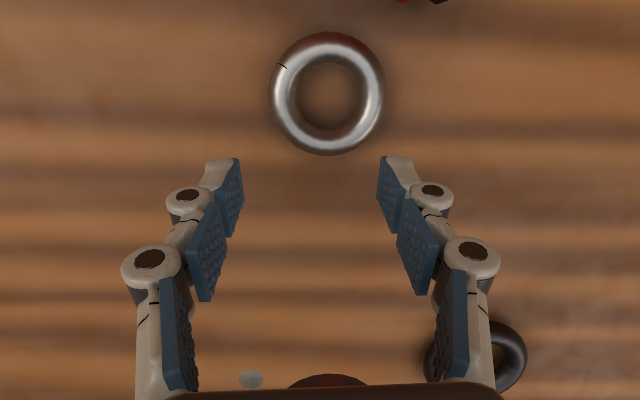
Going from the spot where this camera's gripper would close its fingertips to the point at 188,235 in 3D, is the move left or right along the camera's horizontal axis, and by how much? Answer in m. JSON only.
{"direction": "left", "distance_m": 0.037}

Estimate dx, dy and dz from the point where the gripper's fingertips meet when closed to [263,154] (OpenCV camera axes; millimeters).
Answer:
(-28, -24, 46)

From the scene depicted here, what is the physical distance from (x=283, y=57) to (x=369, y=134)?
55mm

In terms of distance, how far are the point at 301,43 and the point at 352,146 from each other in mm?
54

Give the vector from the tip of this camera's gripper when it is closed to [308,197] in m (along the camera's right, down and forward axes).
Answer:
(-0.003, 0.000, 0.057)

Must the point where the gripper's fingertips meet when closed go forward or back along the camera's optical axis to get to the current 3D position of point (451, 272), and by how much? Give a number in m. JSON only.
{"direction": "back", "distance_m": 0.049}

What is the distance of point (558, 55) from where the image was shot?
17.1 cm

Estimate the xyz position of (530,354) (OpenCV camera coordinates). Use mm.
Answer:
(161, 118, 258)

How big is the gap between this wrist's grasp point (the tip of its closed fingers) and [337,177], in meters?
0.056

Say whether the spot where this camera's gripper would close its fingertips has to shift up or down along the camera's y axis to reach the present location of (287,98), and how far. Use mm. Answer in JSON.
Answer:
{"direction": "up", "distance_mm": 47}

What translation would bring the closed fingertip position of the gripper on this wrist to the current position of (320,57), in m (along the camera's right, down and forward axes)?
(0.004, -0.064, 0.015)

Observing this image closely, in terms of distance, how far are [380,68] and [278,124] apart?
0.056 meters

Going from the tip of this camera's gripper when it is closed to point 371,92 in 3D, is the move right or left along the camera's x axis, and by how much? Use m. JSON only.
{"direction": "right", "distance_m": 0.028}

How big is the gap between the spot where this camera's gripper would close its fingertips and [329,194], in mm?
58

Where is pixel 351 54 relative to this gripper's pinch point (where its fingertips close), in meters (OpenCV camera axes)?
(0.018, -0.065, 0.014)

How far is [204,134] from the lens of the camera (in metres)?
0.180

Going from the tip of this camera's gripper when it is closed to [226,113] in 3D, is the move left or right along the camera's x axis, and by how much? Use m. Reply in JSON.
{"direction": "left", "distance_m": 0.045}

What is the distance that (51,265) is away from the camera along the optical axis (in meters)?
0.209

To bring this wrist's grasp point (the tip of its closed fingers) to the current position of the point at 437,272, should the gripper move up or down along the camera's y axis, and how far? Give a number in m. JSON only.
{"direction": "down", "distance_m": 0.025}

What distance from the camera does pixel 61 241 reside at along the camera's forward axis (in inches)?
7.97
